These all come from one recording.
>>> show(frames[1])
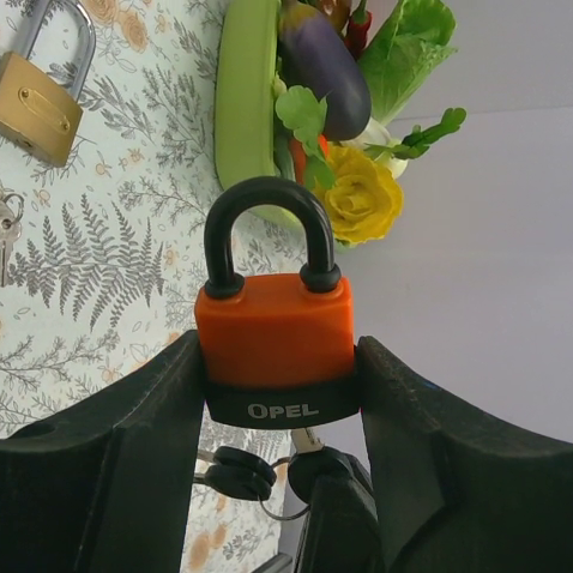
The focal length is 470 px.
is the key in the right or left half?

left

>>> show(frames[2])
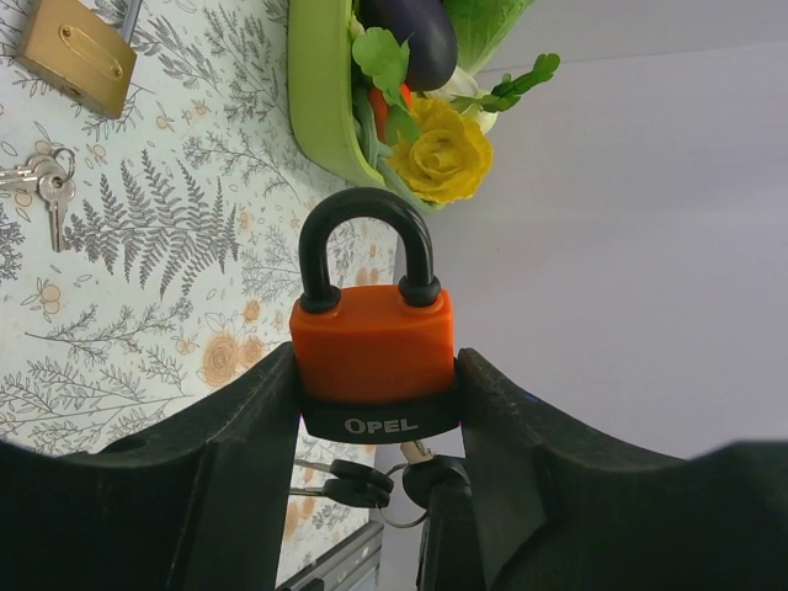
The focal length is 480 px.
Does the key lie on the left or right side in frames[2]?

left

